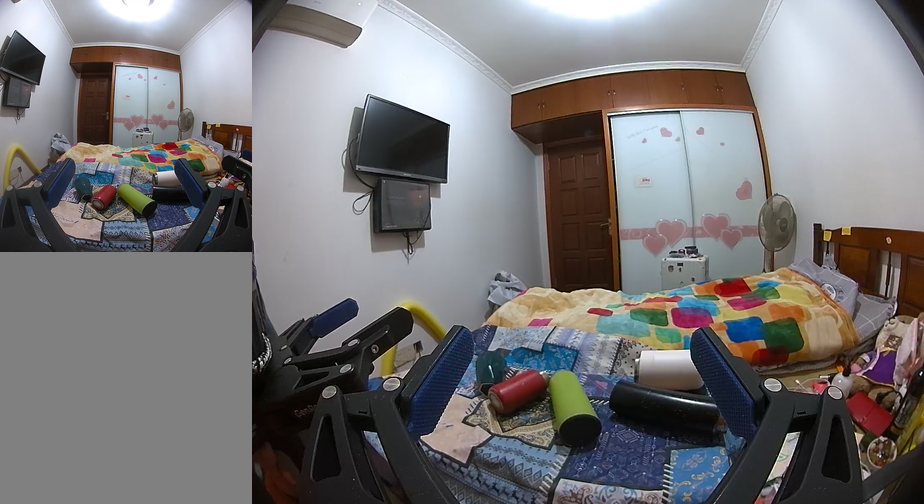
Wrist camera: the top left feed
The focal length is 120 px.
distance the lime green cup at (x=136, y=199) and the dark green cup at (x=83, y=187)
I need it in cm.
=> Approximately 20.8 cm.
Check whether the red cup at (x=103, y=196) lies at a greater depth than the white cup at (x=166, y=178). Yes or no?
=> no
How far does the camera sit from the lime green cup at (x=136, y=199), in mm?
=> Close to 338 mm.
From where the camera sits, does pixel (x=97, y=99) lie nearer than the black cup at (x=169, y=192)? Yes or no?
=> no
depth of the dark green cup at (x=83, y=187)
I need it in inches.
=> Somewhere near 15.6 in.
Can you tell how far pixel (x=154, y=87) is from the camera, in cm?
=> Estimated at 234.5 cm.
